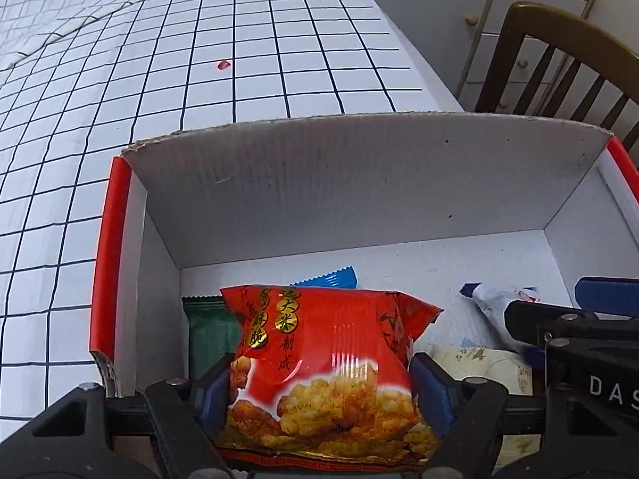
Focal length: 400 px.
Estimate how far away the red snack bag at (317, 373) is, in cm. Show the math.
Actual size ≈ 5.7 cm
Edge pixels: (231, 369), (409, 378)
Size in pixels = sqrt((409 - 231)^2 + (378 - 369)^2) = 178 px
Depth = focal length * actual size / size in pixels = 400 * 5.7 / 178 = 12.8 cm
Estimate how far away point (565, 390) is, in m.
0.085
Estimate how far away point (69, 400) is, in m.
0.076
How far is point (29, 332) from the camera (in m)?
0.220
